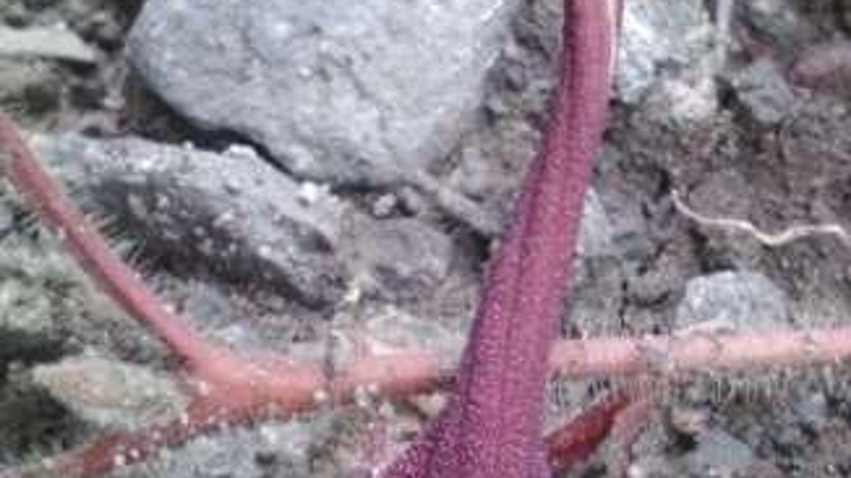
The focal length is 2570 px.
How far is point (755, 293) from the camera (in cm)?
13.8
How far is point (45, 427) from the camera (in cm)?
12.9
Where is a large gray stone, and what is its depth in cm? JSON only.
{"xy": [246, 218], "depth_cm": 13.3}
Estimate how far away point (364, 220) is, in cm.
13.8
